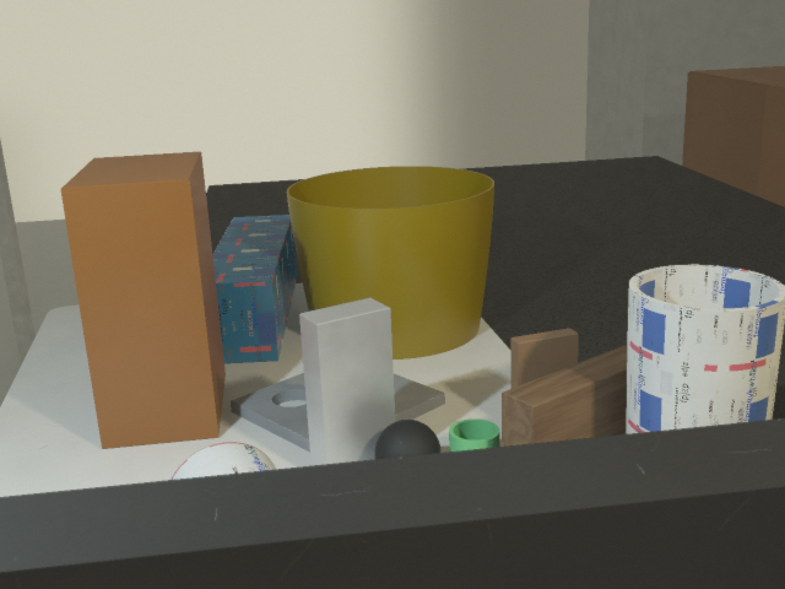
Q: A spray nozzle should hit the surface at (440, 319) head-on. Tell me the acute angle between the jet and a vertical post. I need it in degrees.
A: 82
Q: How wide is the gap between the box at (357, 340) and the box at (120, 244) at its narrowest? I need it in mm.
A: 88
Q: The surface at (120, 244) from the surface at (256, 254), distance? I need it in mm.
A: 251
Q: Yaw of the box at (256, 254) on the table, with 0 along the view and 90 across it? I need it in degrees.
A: 1
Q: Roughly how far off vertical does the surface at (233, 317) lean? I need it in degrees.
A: 0
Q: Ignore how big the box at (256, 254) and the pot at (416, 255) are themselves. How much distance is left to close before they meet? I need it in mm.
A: 18
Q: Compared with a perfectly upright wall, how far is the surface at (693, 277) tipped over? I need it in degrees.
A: 1
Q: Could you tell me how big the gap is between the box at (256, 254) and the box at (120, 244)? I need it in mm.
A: 24
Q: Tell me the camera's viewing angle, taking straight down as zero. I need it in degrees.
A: 72
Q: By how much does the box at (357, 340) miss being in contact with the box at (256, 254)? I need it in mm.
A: 190
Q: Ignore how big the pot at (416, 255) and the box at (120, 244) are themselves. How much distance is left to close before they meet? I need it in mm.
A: 82
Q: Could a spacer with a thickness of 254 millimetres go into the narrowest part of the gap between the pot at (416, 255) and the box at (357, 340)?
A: no
